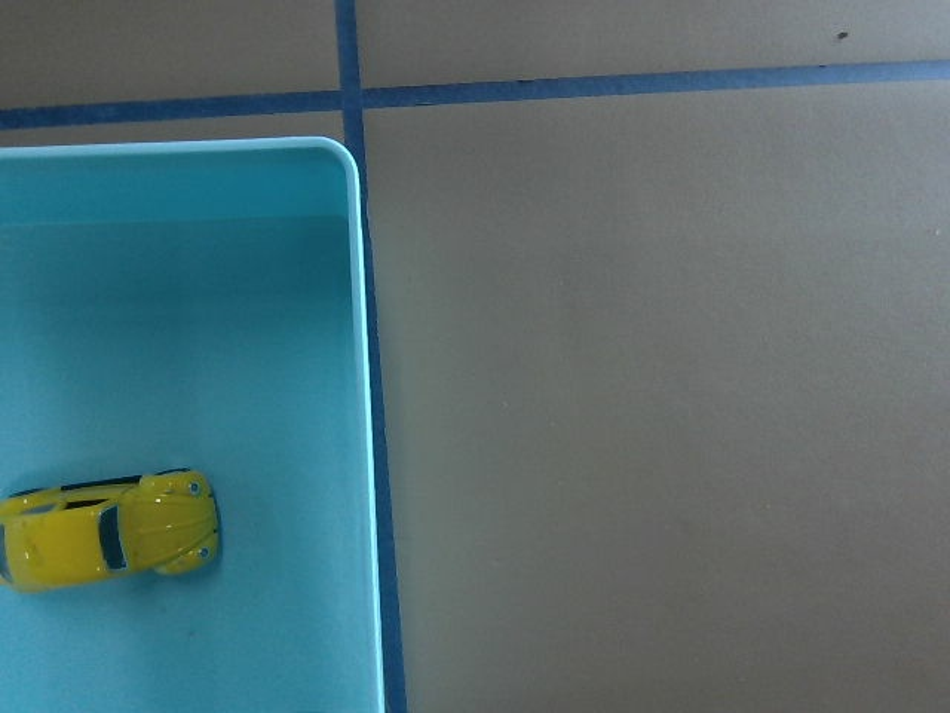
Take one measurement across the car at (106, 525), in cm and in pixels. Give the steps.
True span ≈ 4.8 cm
Endpoints: (101, 480), (112, 576)
Span in the image = √((112 - 101)² + (576 - 480)²) = 97 px
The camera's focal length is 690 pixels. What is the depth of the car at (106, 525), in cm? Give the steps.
Distance = focal length · true span / span in the image = 690 · 4.8 / 97 = 34.1 cm
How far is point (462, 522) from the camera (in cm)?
36.2
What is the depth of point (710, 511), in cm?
37.1
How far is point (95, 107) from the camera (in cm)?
34.4
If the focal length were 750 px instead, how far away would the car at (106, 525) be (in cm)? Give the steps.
Distance = focal length · true span / span in the image = 750 · 4.8 / 97 = 37.1 cm
